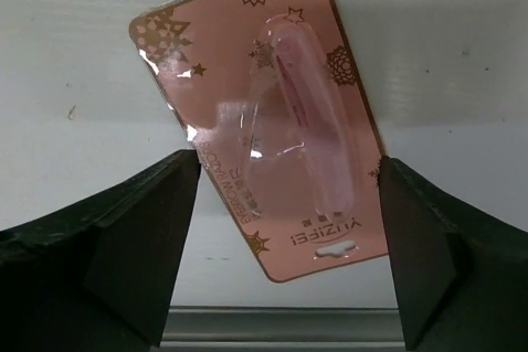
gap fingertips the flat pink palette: 3 cm
